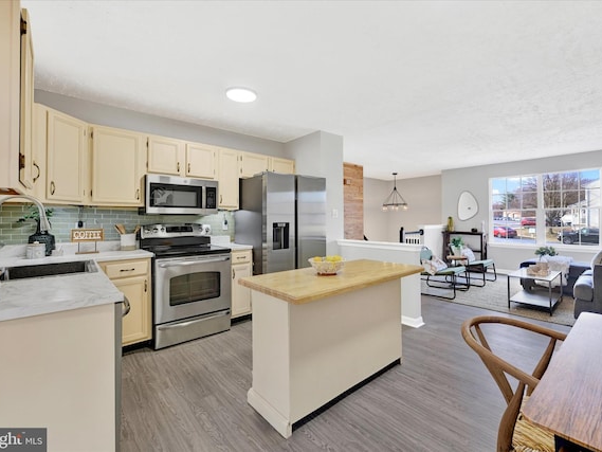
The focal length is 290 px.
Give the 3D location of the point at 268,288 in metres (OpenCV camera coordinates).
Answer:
(-0.19, 0.36, 1.70)

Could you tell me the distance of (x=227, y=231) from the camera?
13.3 ft

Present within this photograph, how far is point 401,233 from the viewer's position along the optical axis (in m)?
7.58

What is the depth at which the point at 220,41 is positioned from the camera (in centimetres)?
209

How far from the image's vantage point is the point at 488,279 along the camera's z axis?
586cm

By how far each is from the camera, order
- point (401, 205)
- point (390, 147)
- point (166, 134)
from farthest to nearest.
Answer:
point (401, 205), point (390, 147), point (166, 134)

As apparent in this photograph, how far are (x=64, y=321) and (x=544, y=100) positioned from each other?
4341 millimetres

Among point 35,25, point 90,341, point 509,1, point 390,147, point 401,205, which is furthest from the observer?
point 401,205

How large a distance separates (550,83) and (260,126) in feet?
10.2

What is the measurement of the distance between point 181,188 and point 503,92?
11.6ft

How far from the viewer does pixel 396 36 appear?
1981 millimetres

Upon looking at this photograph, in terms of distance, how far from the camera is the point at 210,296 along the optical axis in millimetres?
3249

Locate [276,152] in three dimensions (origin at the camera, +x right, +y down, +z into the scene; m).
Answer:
(-0.37, -1.13, 4.55)

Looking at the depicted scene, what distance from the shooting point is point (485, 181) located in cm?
668

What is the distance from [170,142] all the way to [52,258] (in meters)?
1.61

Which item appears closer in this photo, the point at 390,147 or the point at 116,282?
the point at 116,282

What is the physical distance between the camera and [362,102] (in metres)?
3.10

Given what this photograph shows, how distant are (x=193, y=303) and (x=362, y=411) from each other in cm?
199

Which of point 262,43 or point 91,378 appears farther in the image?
point 262,43

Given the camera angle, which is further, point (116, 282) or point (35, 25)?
point (116, 282)

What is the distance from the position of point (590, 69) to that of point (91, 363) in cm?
402

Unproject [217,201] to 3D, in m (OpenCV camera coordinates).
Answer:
(-1.01, -0.30, 3.60)

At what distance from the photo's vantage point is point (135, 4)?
1740mm
